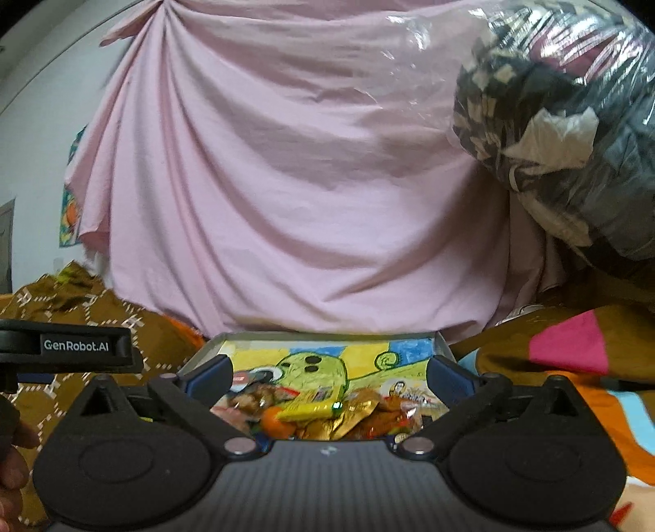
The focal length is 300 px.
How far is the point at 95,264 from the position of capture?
0.573m

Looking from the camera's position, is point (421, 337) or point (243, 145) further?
point (243, 145)

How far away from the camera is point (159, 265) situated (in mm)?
502

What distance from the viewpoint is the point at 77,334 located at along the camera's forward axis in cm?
11.2

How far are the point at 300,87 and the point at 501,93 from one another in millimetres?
408

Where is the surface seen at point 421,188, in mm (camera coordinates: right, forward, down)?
(154, 479, -163)

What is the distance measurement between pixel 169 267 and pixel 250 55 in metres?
0.466

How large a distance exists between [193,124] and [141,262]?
0.293 m

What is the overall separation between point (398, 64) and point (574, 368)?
0.477 meters

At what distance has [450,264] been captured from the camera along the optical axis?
1.529 ft

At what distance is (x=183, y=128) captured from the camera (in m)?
0.512

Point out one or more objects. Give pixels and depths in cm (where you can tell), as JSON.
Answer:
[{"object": "yellow-green pack", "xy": [310, 402], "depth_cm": 27.1}, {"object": "box", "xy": [440, 348]}]

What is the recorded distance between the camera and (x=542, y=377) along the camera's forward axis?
23.4cm

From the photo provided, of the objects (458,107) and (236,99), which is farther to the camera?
(236,99)

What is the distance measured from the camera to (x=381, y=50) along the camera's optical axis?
38.7 centimetres

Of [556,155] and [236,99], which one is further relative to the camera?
[236,99]

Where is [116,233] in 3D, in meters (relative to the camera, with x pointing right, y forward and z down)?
(-0.431, 0.495, -0.103)

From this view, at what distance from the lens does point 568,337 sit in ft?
0.809
